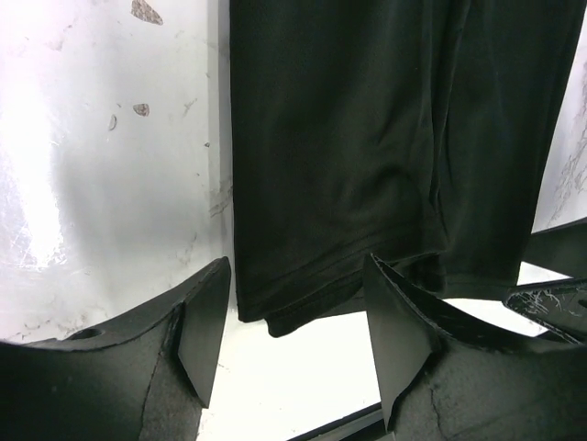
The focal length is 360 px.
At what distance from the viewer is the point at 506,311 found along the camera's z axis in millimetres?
285

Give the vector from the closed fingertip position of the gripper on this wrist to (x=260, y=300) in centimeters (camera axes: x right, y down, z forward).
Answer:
(-1.6, 1.8, 1.9)

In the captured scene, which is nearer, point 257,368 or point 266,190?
point 266,190

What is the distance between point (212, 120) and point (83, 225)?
0.210 ft

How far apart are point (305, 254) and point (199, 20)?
0.109 m

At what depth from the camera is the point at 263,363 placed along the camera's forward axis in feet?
0.615

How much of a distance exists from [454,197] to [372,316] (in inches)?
4.85

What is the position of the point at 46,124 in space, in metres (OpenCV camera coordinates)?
(-0.086, -0.033, 0.122)

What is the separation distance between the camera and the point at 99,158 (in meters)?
0.131

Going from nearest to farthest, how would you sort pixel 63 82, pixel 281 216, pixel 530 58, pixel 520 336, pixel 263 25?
1. pixel 520 336
2. pixel 63 82
3. pixel 263 25
4. pixel 281 216
5. pixel 530 58

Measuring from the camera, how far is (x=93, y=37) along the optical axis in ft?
0.400

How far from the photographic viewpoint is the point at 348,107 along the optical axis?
172 mm

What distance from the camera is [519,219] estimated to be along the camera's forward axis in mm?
245

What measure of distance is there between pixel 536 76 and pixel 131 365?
0.272m

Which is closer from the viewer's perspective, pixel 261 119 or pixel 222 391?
pixel 261 119

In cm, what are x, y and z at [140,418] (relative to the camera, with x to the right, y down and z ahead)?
(-3.0, 3.8, 6.8)

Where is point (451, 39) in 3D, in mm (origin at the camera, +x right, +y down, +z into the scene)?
(80, -95, 186)

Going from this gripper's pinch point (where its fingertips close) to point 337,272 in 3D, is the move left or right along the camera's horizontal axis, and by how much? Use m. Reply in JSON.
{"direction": "right", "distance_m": 0.022}

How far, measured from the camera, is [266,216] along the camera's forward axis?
163mm

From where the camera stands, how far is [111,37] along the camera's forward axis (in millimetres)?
124

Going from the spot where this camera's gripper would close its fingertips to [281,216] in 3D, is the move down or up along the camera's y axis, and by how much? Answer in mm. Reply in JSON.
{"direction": "up", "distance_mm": 21}

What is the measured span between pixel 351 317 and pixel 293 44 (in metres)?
0.146

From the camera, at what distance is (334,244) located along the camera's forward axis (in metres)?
0.184

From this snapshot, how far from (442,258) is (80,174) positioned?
0.652ft

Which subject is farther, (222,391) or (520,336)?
(222,391)

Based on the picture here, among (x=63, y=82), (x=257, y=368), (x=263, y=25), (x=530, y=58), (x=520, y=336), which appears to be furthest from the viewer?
(x=530, y=58)

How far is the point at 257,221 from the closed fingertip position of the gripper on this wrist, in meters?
0.028
